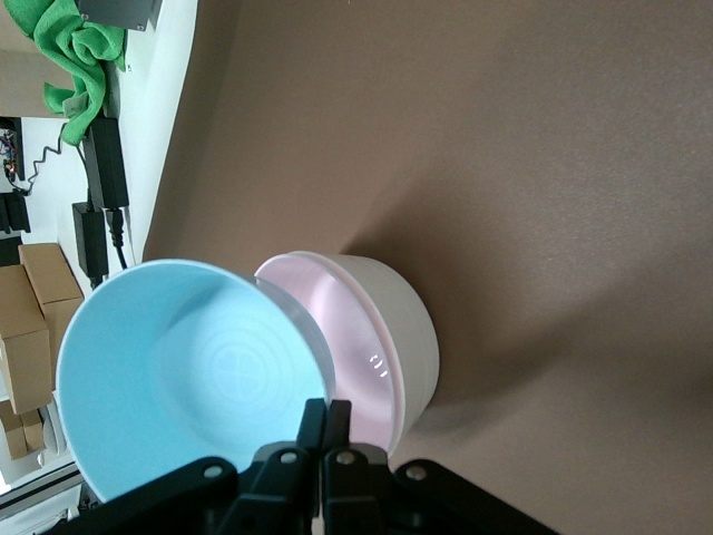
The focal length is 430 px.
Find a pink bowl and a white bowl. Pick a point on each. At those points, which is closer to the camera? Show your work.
Pink bowl: at (353, 346), depth ≈ 25.9 cm
White bowl: at (408, 323), depth ≈ 20.4 cm
Depths: 20.4 < 25.9
Closer: white bowl
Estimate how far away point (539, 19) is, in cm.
16.4
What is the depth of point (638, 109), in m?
0.15
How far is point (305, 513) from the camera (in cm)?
11.0
